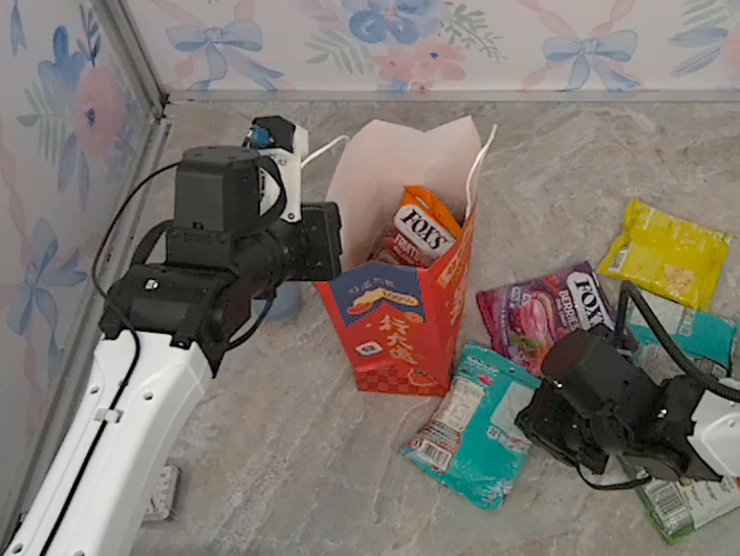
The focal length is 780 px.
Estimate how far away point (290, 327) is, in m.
0.978
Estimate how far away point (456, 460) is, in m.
0.838
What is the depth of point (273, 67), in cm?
123.0
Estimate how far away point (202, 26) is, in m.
1.163
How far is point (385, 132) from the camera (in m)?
0.827
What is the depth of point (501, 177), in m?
1.137
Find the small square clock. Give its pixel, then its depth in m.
(159, 507), 0.815 m
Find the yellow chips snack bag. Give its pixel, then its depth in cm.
(656, 253), 100.9 cm
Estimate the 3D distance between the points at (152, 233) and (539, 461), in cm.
50.5
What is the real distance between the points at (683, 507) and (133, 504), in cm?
58.7
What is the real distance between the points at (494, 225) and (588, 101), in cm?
28.8
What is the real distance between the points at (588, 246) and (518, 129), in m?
0.235
